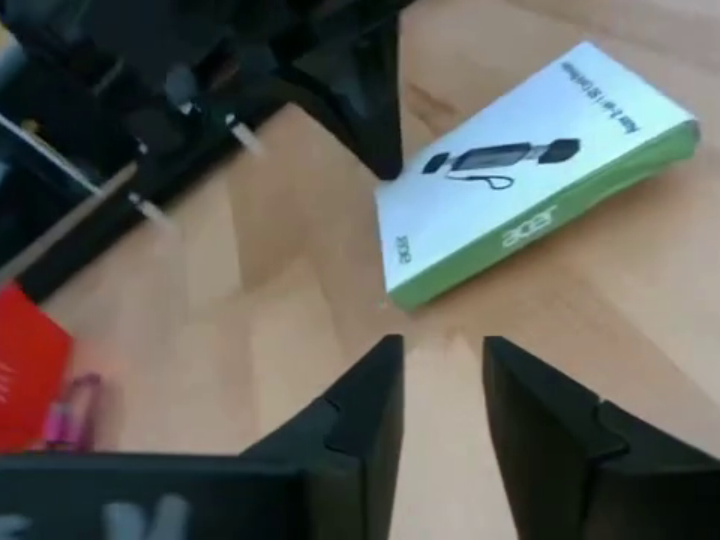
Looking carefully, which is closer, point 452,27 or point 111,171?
point 452,27

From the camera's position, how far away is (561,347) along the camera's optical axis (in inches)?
6.13

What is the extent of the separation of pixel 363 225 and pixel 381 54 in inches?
3.28

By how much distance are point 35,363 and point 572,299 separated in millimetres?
351

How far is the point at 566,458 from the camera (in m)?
0.064

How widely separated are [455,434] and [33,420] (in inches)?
11.57

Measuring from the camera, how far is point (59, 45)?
1.148 feet

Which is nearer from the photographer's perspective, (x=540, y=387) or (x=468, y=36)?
(x=540, y=387)

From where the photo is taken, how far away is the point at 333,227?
272 millimetres

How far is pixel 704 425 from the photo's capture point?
4.75 inches

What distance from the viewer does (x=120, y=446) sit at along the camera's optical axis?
0.265 m

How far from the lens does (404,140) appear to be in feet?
0.930

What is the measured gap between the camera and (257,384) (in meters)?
0.231

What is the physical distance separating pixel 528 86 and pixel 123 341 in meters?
0.295

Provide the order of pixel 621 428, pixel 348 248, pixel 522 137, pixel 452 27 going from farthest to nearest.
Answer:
pixel 452 27 → pixel 348 248 → pixel 522 137 → pixel 621 428

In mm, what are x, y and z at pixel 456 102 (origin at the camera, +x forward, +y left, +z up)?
(276, -56, 96)

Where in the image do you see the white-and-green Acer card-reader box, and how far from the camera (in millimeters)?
[540,173], 183 millimeters

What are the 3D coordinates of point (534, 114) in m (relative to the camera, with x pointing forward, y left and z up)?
(0.205, -0.075, 0.067)
